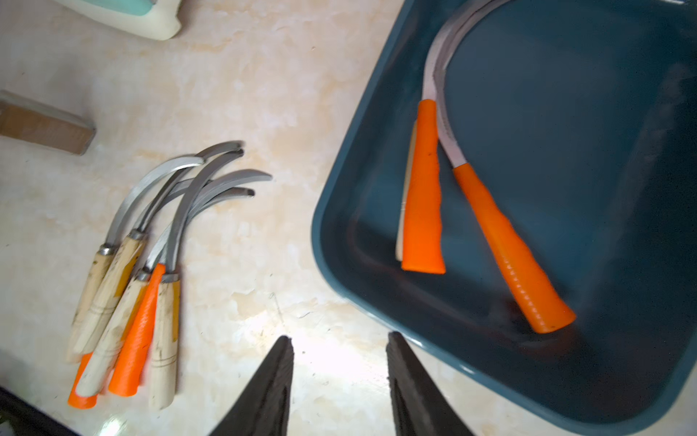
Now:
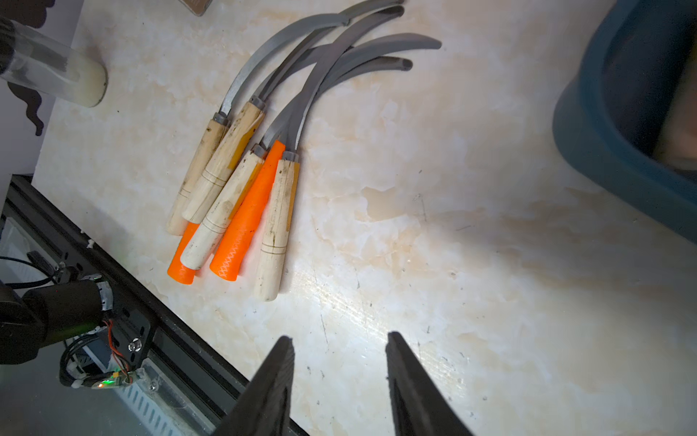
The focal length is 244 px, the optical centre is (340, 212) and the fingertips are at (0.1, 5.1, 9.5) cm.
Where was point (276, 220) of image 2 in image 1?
[160, 337]
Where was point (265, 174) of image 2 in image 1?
[150, 294]
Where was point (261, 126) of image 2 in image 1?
[144, 252]
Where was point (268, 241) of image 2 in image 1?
[156, 356]
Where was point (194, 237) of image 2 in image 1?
[87, 367]
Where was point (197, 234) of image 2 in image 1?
[90, 364]
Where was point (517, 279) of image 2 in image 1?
[343, 348]
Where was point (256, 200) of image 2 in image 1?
[146, 318]
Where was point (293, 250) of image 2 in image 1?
[185, 354]
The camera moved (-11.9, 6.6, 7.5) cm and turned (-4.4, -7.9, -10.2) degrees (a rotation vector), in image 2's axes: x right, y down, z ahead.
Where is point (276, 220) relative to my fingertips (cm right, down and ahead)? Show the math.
In image 1: (160, 337)
Lens distortion: small
With the camera's turn undone = (160, 337) rotated by (4.4, 7.9, 10.2) degrees = (197, 278)
Disparity in x = 197 - 276 = -79 px
Pixels from centre = 197 - 340 = -143 px
Depth = (focal length * move right - pixels from centre * move ahead) / disparity = (244 * (-11.9) - (-143) * 7.5) / (-79) = (-2903.6 - (-1072.5)) / (-79) = -1831.1 / (-79) = 23.2 cm
Right of the camera = (x - centre x) * depth / focal length = (276 - 340) * 23.2 / 244 = -6.1 cm
Down from the camera = (y - centre y) * depth / focal length = (220 - 212) * 23.2 / 244 = 0.8 cm
Offset = (right, down, depth) - fingertips = (-6.1, 0.8, 23.2) - (0.1, 5.1, 9.5) = (-6.2, -4.3, 13.7) cm
Between the fingers? no
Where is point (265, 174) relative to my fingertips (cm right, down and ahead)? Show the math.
In image 1: (150, 294)
Lens distortion: small
With the camera's turn undone = (150, 294) rotated by (4.4, 7.9, 10.2) degrees = (193, 239)
Disparity in x = 193 - 265 = -72 px
Pixels from centre = 193 - 340 = -147 px
Depth = (focal length * move right - pixels from centre * move ahead) / disparity = (244 * (-11.9) - (-147) * 7.5) / (-72) = (-2903.6 - (-1102.5)) / (-72) = -1801.1 / (-72) = 25.0 cm
Right of the camera ≈ -7.7 cm
Down from the camera ≈ -3.6 cm
Offset = (right, down, depth) - fingertips = (-7.7, -3.6, 25.0) - (0.1, 5.1, 9.5) = (-7.8, -8.7, 15.5) cm
Between the fingers? no
